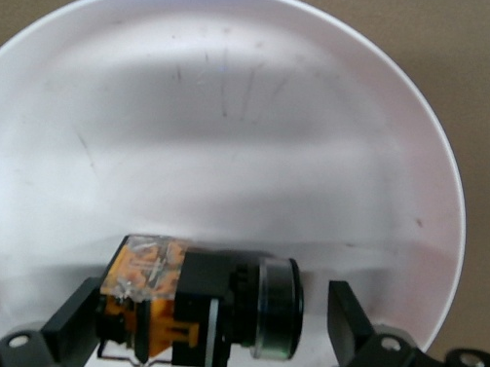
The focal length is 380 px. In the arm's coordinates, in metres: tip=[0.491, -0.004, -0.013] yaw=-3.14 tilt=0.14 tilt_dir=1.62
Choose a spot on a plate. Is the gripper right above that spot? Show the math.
Plate: at (207, 112)
Going straight down, the gripper lands at: (221, 289)
Offset right in the image: about -0.002 m
Offset up in the image: about 0.080 m
Image right, in the arm's axes = (cos(yaw), sin(yaw)) = (cos(-3.14), sin(-3.14)) = (-1.000, -0.002)
Image up, in the arm's axes = (-sin(yaw), cos(yaw)) = (0.002, -1.000)
Move = offset right * image right + offset up * image up = -0.002 * (-1.000, -0.002) + 0.080 * (0.002, -1.000) = (0.002, -0.080) m
Target = tip + move = (0.491, -0.004) + (0.002, -0.080) = (0.493, -0.084) m
Length of the move = sqrt(0.002^2 + (-0.080)^2) = 0.080 m
Lined up (within 0.02 m)? 0.080 >= 0.02, so no
